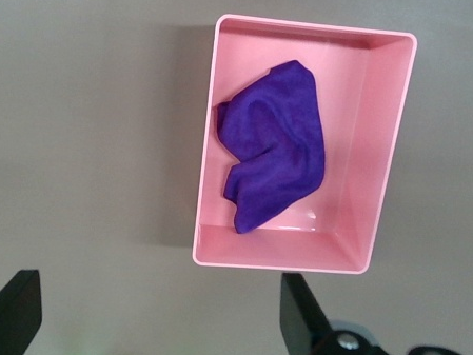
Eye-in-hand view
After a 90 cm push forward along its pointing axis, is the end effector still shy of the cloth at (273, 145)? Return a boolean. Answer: False
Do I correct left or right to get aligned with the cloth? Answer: Right
